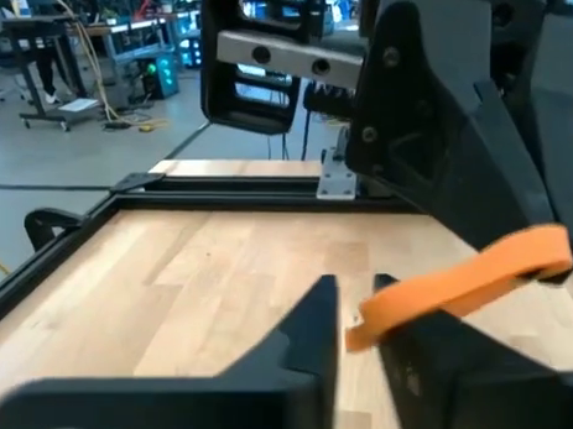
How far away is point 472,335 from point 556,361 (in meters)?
0.300

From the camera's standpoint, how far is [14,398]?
0.037 meters

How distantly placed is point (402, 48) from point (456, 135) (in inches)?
1.45

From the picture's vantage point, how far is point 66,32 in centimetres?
397.0

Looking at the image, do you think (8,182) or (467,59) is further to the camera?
(8,182)

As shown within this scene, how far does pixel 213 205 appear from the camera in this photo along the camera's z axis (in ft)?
1.794

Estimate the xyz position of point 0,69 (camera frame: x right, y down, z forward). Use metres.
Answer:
(-3.243, -1.649, 4.775)

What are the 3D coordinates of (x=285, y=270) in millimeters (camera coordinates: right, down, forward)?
(0, 58, 422)

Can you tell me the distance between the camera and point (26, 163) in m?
3.234

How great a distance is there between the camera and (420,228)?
47.2cm

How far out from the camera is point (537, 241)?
0.067 meters

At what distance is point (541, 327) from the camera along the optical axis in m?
0.321

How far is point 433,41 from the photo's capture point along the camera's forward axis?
0.337 feet

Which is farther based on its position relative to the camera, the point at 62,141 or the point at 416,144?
the point at 62,141

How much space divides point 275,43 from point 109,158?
3.350m

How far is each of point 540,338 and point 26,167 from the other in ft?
11.816

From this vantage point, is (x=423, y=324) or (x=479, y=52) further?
(x=479, y=52)

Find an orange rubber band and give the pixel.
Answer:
[474,284]
